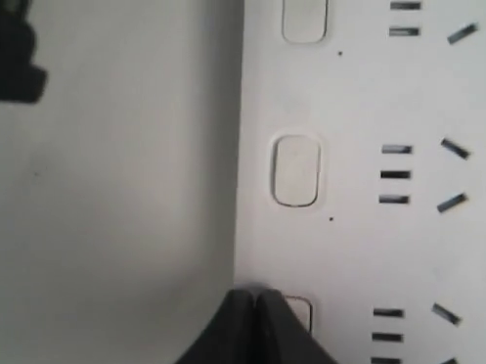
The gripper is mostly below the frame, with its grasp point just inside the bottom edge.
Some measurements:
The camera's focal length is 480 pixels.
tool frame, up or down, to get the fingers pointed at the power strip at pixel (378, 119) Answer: For pointing at the power strip at pixel (378, 119), the required vertical shift in the gripper's frame is up.
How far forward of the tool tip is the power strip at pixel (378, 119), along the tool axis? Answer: The along-axis distance from the fingertips to the power strip at pixel (378, 119) works out to 0.016 metres.
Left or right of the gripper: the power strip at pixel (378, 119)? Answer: In the photo, the power strip at pixel (378, 119) is found to the right of the gripper.
